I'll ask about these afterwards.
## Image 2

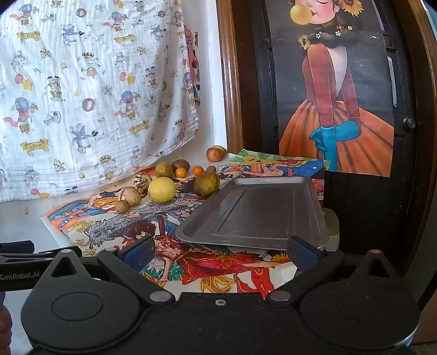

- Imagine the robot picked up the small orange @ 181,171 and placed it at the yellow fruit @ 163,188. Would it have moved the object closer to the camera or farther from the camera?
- Closer
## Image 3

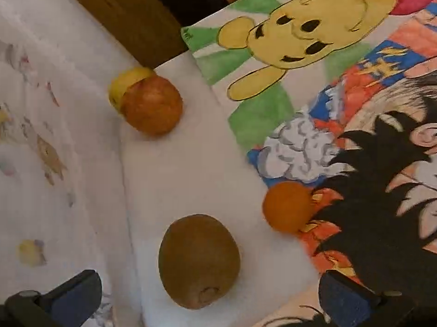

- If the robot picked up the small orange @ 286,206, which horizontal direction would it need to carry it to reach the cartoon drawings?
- Right
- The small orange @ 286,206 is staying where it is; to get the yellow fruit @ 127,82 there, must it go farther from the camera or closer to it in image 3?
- Closer
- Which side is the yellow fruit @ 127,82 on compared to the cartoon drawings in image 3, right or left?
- Left
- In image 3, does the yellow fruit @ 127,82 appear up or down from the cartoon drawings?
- Up
